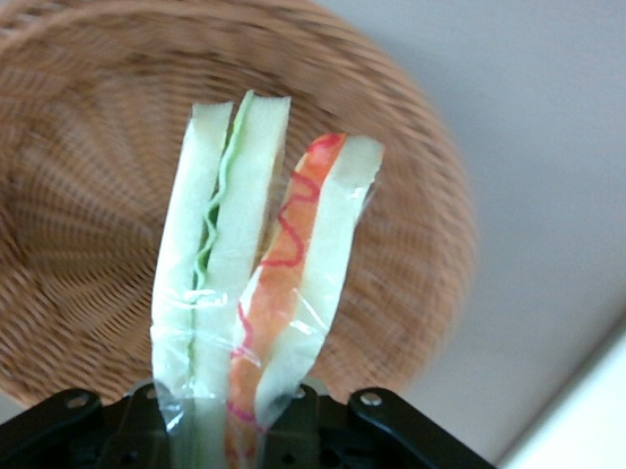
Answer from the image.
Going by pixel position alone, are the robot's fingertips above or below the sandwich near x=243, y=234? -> below
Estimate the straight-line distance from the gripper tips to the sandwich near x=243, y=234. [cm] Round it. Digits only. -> 8
